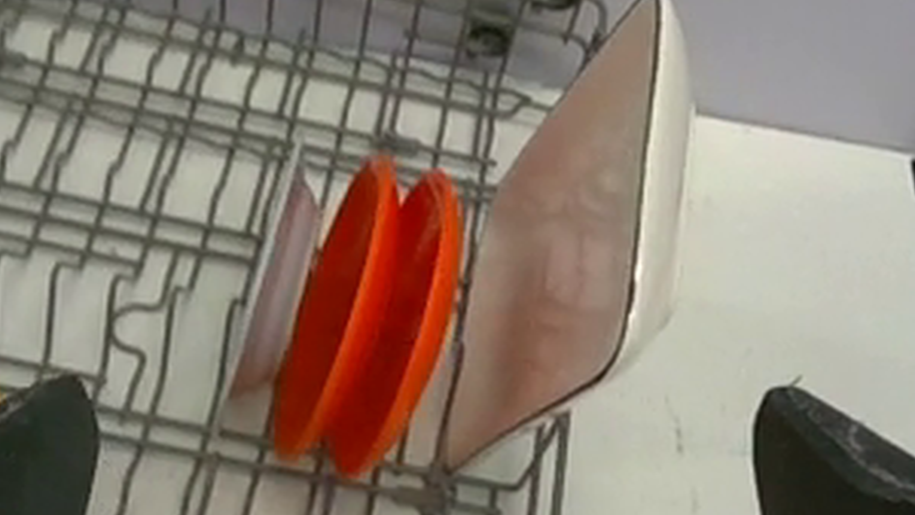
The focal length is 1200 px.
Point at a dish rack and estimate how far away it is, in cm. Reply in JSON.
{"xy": [25, 89], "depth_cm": 67.8}
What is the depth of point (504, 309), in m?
0.561
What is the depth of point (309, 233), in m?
0.532
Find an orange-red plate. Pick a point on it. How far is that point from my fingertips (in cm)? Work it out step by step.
Where the fingertips would meet: at (420, 415), depth ≈ 14.9 cm
Orange-red plate: at (379, 409), depth ≈ 50.3 cm
Ahead = object depth − fingertip depth = 50.3 − 14.9 = 35.4 cm
Right of the fingertips ≈ -3.2 cm
Down from the fingertips ≈ 3.7 cm
Distance = √(ahead² + right² + down²) = √(35.4² + (-3.2)² + 3.7²) = 35.7 cm
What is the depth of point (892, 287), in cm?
72.1
